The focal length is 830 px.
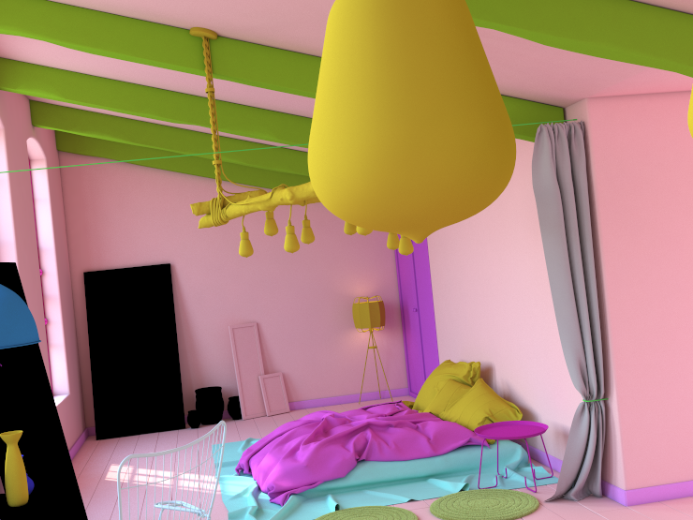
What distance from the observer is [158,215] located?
11.3m

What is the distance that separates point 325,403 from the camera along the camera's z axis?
1164 cm

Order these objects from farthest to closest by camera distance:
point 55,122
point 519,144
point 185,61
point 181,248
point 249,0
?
point 181,248
point 55,122
point 519,144
point 185,61
point 249,0

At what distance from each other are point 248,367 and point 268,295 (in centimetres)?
104

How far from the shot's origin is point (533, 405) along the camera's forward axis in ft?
24.5

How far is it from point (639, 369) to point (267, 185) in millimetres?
6581

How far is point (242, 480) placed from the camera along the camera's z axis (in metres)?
7.74

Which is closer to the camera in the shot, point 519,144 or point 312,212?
point 519,144

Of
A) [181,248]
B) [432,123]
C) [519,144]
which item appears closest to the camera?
[432,123]

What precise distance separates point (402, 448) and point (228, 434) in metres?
3.57

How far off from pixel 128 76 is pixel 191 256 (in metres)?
4.23

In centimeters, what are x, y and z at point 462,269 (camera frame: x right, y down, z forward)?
(126, 10, 905)

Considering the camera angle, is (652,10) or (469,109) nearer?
(469,109)

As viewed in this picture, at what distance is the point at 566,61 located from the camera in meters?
5.29

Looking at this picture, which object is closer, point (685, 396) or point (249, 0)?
point (249, 0)

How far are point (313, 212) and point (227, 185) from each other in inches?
49.6

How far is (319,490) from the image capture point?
22.9 feet

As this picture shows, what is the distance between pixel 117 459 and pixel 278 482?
3.11 meters

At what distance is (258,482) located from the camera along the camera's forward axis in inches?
290

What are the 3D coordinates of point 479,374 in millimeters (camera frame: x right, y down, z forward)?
(1345, 1152, 8385)

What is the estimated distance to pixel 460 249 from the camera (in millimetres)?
9056

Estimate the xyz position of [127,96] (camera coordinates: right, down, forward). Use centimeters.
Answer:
(-203, -152, 768)

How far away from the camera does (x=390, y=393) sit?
11.3 metres
